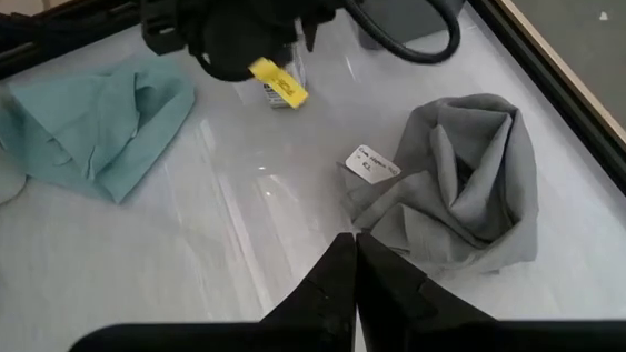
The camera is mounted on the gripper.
### How far is the point at (184, 332) from me, looking through this camera?
I'd estimate 1.4 inches.

### Find the distance between the point at (49, 130) and the camera.
Around 16.9 inches.

### In terms of depth, which comes first from the camera: the point at (455, 238) or the point at (60, 228)?
Closer: the point at (455, 238)

### the depth at the point at (35, 167)?
17.3 inches from the camera.

### I'd like to know how much farther the point at (53, 215) is than the point at (354, 222) from where the camera is.
2.8 inches behind.

### Find the distance between the point at (53, 215) and the point at (60, 228).
Somewhere around 0.8 inches.

